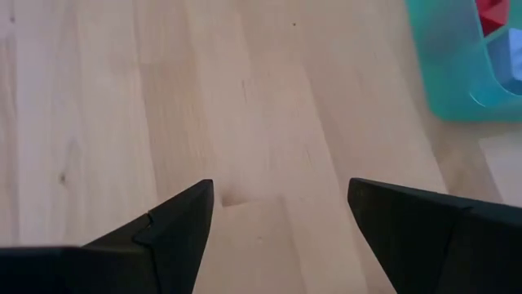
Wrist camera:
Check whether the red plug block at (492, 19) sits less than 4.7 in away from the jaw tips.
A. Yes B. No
B
